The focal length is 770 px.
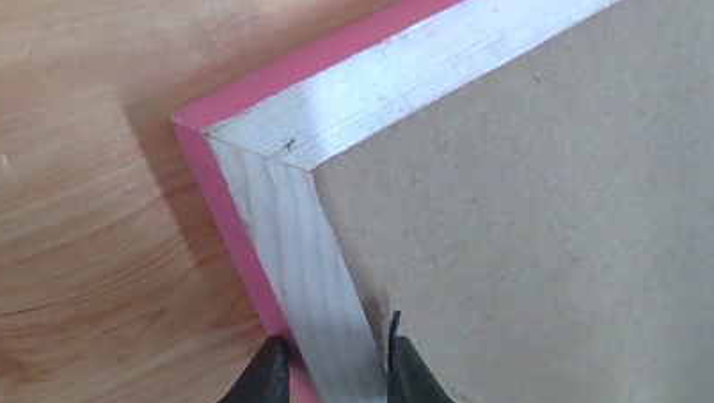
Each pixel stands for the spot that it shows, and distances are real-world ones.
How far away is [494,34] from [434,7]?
1.3cm

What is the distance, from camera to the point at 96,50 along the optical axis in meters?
0.124

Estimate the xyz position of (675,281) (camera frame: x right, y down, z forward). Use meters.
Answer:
(0.084, 0.021, 0.201)

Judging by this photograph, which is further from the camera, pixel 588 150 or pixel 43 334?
pixel 588 150

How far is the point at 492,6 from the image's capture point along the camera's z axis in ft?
0.475

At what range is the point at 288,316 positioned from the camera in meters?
0.140

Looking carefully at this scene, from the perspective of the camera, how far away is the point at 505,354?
178 mm

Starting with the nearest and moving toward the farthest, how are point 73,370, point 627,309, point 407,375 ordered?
point 407,375 < point 73,370 < point 627,309

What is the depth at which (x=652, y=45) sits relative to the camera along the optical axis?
0.579 ft

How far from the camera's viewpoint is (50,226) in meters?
0.127

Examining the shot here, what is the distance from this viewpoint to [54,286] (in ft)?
0.425

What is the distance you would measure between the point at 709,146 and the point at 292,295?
0.387 feet

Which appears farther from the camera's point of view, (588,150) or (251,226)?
(588,150)

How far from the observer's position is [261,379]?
11.1 centimetres

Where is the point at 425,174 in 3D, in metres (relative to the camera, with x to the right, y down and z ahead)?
(0.014, -0.005, 0.155)

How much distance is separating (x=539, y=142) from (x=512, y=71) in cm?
1.8

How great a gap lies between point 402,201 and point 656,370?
0.101 metres

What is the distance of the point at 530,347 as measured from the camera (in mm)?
182

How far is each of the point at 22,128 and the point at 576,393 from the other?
0.473 ft

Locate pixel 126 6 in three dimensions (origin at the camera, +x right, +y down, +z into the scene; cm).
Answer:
(-3.7, -3.1, 12.5)

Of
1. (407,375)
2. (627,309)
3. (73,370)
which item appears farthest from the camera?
(627,309)

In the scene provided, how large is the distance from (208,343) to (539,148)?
0.081m

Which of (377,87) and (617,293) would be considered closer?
(377,87)
